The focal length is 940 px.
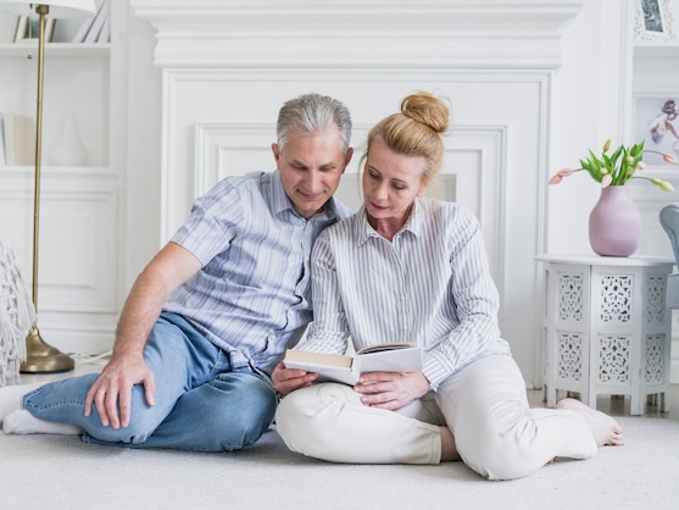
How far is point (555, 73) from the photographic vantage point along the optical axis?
124 inches

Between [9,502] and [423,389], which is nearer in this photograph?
[9,502]

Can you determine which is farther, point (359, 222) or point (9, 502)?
point (359, 222)

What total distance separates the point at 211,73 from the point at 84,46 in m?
0.57

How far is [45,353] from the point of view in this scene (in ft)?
10.1

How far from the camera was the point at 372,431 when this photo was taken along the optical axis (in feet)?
5.91

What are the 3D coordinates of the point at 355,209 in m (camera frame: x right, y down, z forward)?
(0.06, -0.16, 3.34)

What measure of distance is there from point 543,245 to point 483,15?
782 millimetres

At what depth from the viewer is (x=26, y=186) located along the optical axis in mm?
3500

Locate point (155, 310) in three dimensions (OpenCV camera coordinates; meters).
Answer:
(-0.37, 0.11, 1.86)

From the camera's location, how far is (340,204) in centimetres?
226

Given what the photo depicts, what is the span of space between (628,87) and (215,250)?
1.86 m

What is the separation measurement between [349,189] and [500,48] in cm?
70

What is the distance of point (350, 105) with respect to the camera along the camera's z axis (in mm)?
3181

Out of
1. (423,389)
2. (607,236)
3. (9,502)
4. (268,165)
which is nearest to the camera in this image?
(9,502)

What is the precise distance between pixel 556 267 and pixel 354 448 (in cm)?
118

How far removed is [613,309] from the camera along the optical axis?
8.73 ft

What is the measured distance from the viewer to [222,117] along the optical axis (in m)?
3.23

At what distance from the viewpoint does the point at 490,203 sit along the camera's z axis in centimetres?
314

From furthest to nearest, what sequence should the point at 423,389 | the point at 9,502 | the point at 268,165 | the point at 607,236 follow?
the point at 268,165, the point at 607,236, the point at 423,389, the point at 9,502

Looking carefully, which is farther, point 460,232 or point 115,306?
point 115,306

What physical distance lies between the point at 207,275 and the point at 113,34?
5.44ft

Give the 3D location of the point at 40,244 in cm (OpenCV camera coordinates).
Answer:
(-112, -4, 349)
